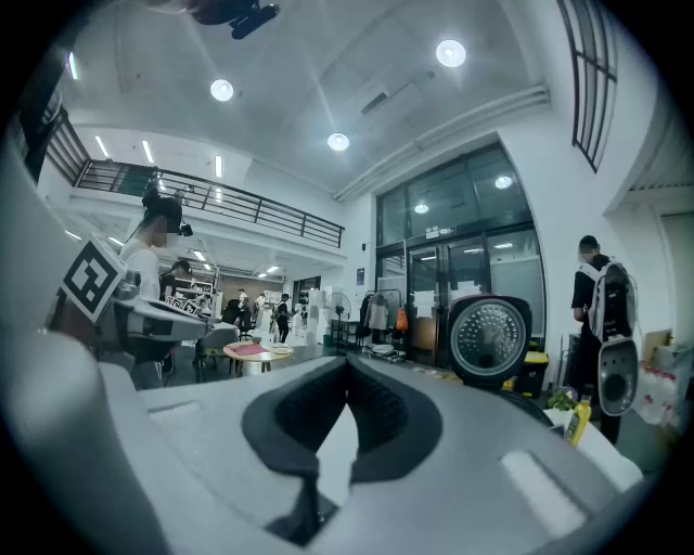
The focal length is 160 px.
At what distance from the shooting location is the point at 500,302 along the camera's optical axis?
36.0 cm

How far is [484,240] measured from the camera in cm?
235.3

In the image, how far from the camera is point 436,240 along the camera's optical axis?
3036mm

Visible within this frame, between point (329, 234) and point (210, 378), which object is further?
point (329, 234)

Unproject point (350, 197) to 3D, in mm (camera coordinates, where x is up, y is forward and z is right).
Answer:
(2663, 5052, 58)

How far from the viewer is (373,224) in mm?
4369

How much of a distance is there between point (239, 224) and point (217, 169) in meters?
3.33

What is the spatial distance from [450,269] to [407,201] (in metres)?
2.12

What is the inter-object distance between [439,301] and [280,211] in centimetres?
425.2

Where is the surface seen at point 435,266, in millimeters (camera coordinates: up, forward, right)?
(254, 3060, 1734)

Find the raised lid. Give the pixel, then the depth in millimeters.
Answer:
[490, 338], 370 millimeters

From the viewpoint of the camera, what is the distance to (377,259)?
430.9 cm

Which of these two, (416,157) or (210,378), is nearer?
(210,378)

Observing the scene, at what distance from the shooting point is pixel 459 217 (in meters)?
2.79

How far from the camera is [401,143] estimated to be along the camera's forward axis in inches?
123.55

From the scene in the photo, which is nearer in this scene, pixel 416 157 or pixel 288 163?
pixel 416 157

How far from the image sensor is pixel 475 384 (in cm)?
36.2

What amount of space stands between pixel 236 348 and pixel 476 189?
4.40 metres
